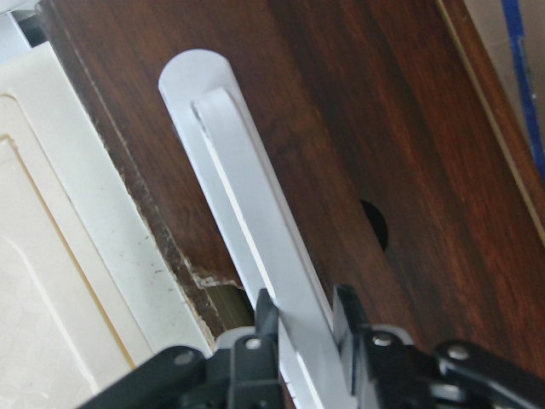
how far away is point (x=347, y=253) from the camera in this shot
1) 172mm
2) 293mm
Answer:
1)
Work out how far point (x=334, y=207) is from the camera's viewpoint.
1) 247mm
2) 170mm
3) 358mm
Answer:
2)
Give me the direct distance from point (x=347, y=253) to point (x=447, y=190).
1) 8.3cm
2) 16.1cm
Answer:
1)
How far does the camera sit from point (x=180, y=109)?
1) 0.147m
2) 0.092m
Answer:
1)
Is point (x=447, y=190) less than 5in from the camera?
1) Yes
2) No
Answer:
2)
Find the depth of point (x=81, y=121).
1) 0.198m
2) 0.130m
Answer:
1)
